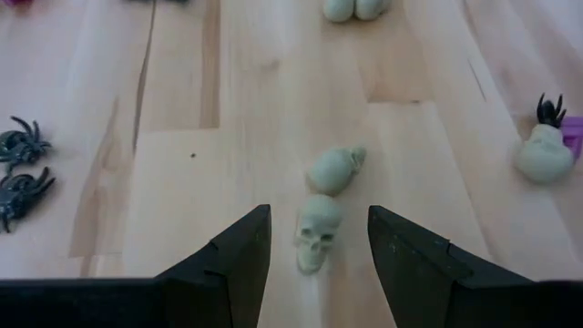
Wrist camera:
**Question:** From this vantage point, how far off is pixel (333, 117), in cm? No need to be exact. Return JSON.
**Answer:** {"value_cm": 17}

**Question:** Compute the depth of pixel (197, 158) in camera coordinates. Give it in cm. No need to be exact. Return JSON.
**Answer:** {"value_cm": 15}

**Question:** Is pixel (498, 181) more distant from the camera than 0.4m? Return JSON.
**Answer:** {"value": false}

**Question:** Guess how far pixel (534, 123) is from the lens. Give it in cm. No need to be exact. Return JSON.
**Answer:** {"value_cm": 18}

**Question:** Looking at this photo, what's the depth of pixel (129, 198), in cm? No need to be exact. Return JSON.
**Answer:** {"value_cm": 14}

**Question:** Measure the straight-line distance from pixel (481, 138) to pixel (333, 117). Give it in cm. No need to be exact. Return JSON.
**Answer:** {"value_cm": 9}

